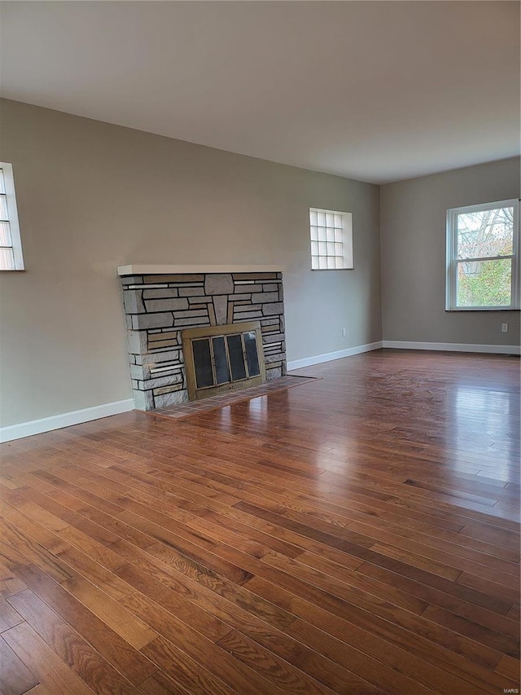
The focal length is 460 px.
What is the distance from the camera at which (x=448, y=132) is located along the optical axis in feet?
15.9

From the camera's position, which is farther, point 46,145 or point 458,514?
point 46,145

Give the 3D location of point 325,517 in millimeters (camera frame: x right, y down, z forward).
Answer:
(307, 808, 2174)

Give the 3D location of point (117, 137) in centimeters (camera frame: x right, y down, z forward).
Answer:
(-133, -195, 426)

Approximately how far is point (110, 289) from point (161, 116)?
161 centimetres

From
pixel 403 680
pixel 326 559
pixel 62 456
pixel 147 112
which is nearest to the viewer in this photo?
pixel 403 680

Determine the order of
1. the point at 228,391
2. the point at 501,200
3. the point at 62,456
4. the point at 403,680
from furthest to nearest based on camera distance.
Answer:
1. the point at 501,200
2. the point at 228,391
3. the point at 62,456
4. the point at 403,680

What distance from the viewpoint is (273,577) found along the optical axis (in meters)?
1.75

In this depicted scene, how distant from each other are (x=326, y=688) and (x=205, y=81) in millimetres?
3660

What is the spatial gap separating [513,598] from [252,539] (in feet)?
3.31

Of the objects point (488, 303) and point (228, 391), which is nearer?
point (228, 391)

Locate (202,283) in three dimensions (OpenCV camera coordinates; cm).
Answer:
(-61, -66, 479)

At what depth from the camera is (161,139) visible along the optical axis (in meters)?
4.61

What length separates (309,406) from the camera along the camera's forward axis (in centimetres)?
425

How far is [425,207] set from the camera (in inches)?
282

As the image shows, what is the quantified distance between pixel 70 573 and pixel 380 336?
685 cm

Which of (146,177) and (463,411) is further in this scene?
(146,177)

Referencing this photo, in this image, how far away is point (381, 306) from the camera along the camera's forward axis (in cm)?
793

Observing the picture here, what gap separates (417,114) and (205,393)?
11.1 feet

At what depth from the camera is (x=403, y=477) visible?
2576 millimetres

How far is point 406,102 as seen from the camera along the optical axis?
395 centimetres

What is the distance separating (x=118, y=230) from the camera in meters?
4.31

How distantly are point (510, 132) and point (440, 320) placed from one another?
2979mm
